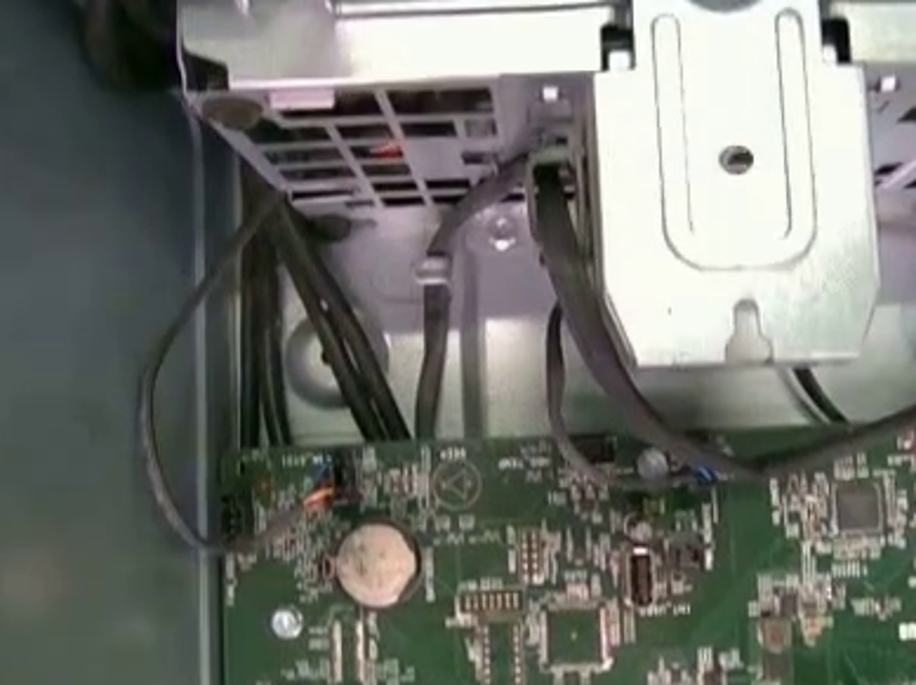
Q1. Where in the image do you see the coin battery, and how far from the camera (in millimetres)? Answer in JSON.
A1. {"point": [375, 561], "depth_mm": 231}

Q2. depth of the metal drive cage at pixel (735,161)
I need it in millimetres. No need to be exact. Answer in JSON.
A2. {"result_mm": 164}

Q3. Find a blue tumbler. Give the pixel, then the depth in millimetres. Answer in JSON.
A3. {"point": null, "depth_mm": null}

